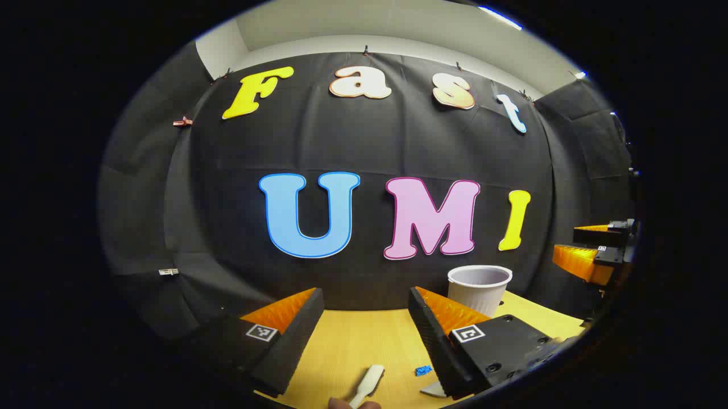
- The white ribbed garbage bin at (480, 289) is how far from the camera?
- From the viewpoint of this photo, the white ribbed garbage bin at (480, 289) is 43.4 centimeters away.
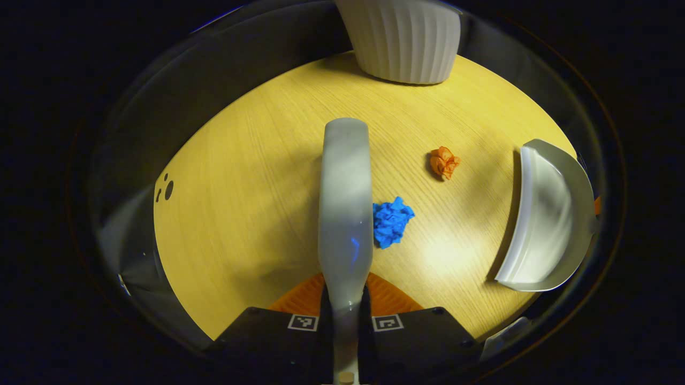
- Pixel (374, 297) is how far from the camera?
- From the viewpoint of this photo, pixel (374, 297) is 8.7 centimeters away.
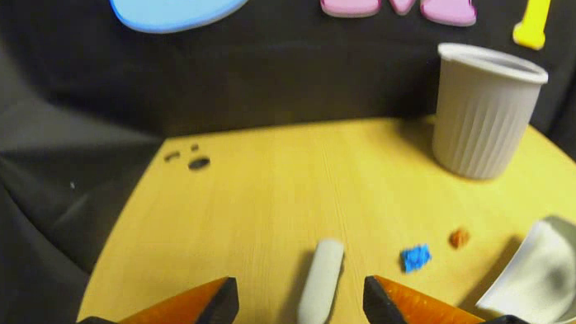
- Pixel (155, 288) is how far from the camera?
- From the viewpoint of this photo, pixel (155, 288) is 28.6 centimeters away.
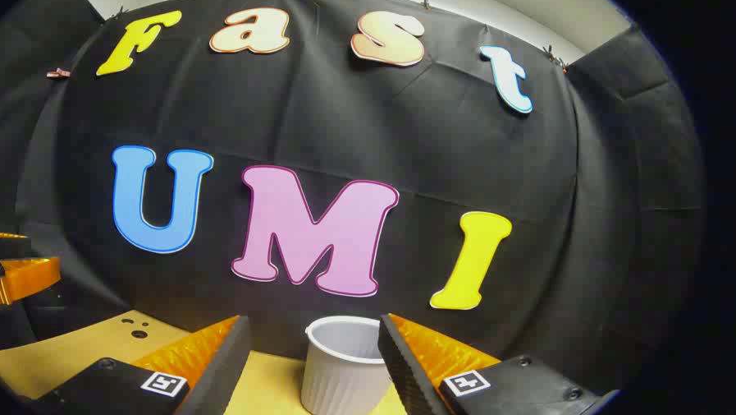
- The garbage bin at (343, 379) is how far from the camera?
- From the viewpoint of this photo, the garbage bin at (343, 379) is 36.1 centimeters away.
